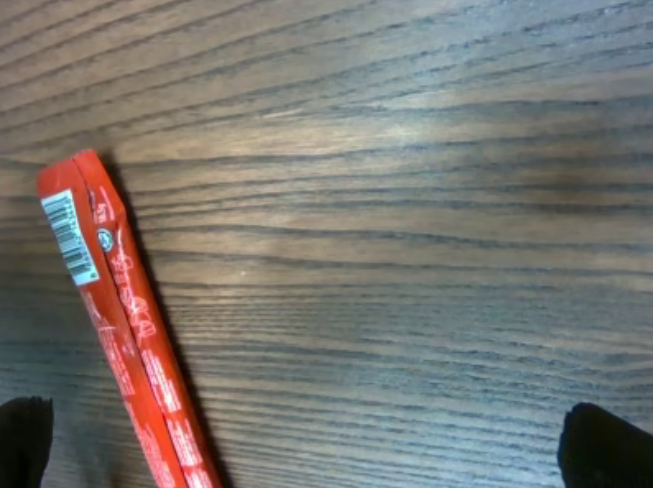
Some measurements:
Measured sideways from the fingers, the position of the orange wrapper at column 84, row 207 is 7.4 cm to the left.
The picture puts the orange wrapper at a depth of 17.6 cm.
